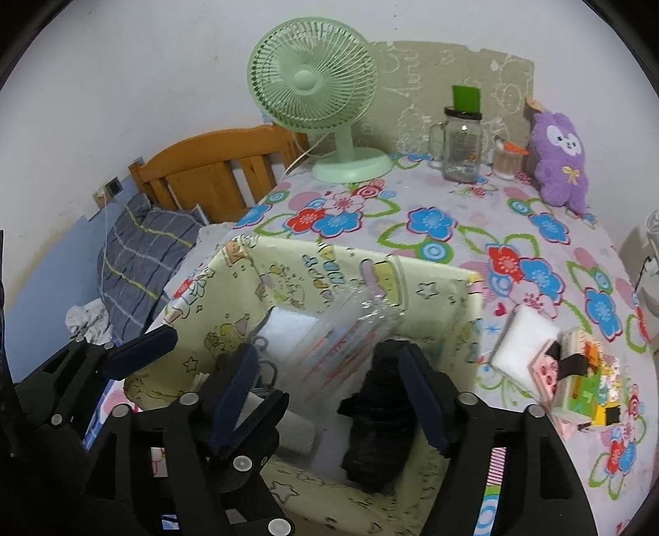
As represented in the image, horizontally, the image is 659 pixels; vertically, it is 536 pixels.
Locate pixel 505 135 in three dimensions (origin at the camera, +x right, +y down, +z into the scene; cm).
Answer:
(39.5, -32.5, 38.8)

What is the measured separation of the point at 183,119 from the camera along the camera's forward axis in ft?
2.09

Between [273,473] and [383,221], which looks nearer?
[273,473]

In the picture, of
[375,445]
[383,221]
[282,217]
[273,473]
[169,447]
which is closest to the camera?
[169,447]

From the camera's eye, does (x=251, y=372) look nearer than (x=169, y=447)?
No

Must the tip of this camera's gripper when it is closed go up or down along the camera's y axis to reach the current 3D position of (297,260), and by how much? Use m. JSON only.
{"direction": "up", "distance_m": 0.053}

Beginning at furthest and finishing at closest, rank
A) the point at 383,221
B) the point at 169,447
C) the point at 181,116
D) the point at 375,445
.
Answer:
the point at 181,116, the point at 383,221, the point at 375,445, the point at 169,447

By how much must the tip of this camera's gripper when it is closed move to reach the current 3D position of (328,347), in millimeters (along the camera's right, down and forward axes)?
(0, 8, 39)

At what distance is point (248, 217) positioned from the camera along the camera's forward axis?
43.0 centimetres

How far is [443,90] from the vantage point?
38.2 cm

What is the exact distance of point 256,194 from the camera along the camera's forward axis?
0.76 metres

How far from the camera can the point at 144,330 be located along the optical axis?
651mm

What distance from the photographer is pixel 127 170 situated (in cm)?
89.6

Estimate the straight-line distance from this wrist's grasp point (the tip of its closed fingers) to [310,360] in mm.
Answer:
48

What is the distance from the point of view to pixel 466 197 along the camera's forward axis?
36.6 centimetres

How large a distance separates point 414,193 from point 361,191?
3.66 inches

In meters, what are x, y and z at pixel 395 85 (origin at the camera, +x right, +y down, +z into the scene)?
(0.148, -0.429, 0.416)

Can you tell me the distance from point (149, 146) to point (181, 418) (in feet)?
3.90

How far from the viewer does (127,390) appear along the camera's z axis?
0.11 m

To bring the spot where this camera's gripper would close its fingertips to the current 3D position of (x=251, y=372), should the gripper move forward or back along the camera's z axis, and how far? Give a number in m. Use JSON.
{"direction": "back", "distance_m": 0.031}

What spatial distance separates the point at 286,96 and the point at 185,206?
833mm

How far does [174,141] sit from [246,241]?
0.88 metres

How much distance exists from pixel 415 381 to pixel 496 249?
0.27 m

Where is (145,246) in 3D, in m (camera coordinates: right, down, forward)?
(-0.668, -0.132, 0.753)

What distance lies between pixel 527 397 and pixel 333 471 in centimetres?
17.4

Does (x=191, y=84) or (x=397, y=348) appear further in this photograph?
(x=191, y=84)

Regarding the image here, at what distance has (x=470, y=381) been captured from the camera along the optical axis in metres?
0.10
